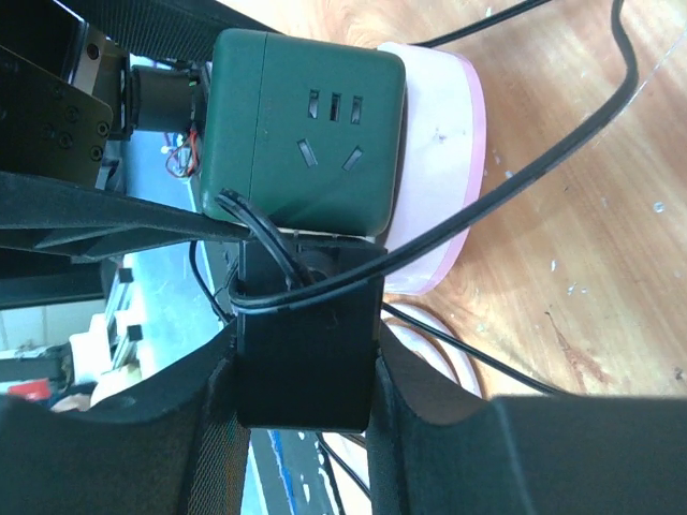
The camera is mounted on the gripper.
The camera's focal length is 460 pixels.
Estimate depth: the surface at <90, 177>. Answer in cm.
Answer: 17.8 centimeters
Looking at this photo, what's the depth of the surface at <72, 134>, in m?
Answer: 0.166 meters
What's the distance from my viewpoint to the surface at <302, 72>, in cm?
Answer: 12.9 centimeters
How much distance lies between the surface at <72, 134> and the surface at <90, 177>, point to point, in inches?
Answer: 0.7 inches
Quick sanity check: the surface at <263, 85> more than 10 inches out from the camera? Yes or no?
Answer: no
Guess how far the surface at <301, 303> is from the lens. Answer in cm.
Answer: 9.7 centimeters
